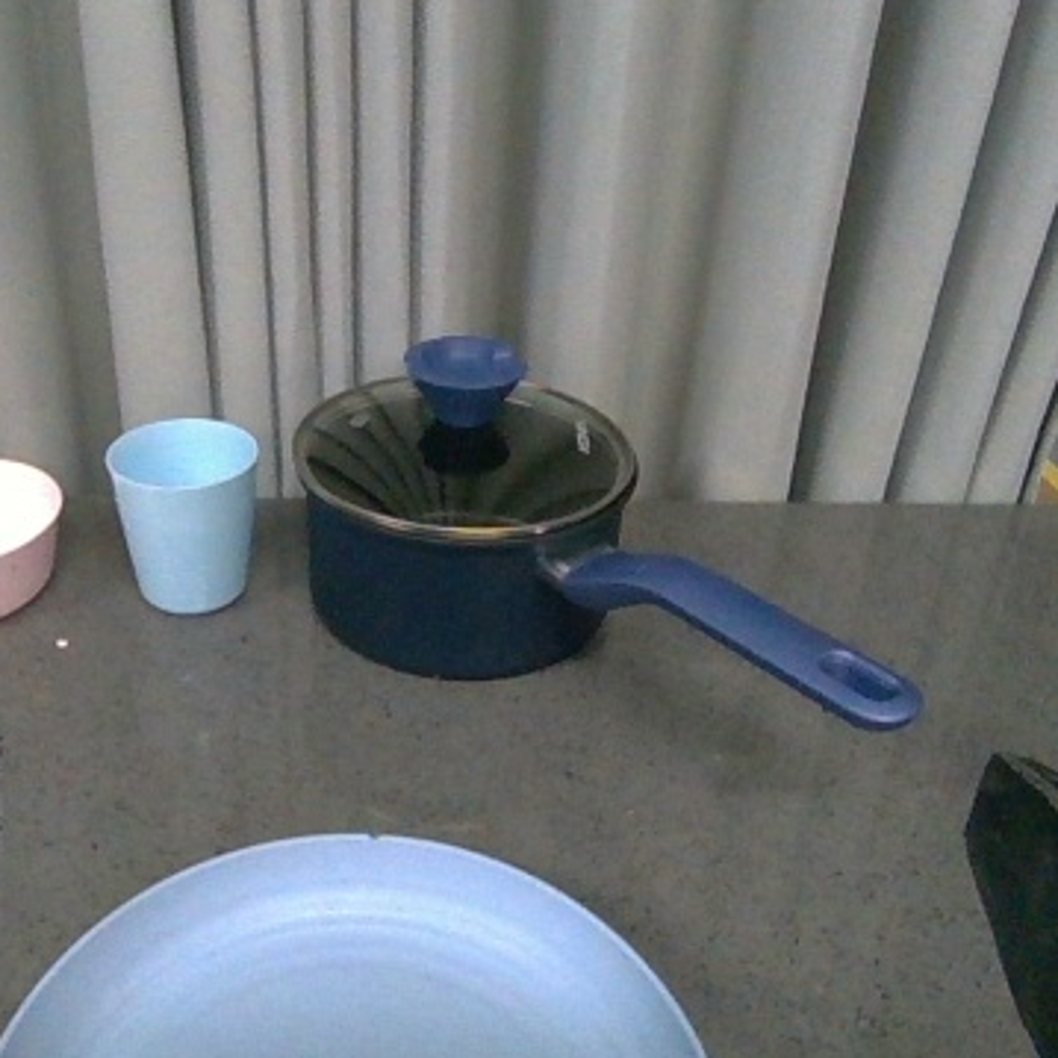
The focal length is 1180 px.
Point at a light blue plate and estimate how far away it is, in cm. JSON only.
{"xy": [346, 1044], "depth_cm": 39.0}
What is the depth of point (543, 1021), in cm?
39.6
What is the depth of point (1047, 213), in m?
0.637
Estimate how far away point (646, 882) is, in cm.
46.5
